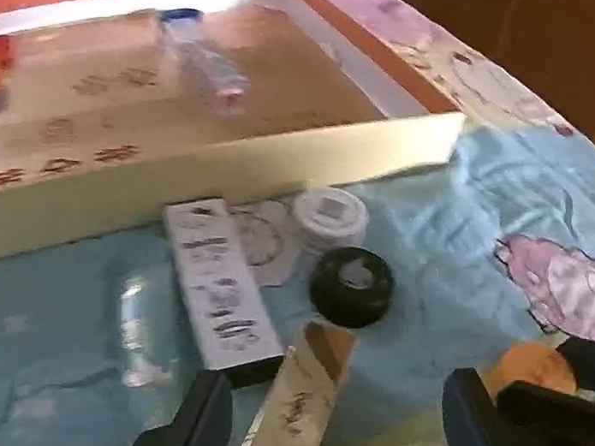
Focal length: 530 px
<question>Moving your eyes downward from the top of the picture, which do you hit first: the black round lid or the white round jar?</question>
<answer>The white round jar</answer>
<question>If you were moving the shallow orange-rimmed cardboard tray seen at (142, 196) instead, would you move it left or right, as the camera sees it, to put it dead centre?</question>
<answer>Right</answer>
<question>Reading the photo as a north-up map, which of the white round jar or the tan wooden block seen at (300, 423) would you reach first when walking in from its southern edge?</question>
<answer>The tan wooden block</answer>
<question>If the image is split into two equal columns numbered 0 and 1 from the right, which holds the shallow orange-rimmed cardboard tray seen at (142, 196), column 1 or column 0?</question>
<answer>Column 1</answer>
